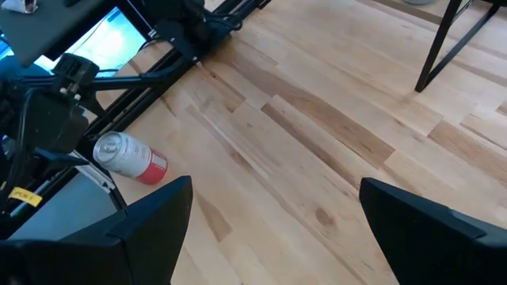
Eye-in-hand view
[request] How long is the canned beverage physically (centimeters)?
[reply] About 12.9 cm.
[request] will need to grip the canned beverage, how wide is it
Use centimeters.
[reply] About 6.2 cm.
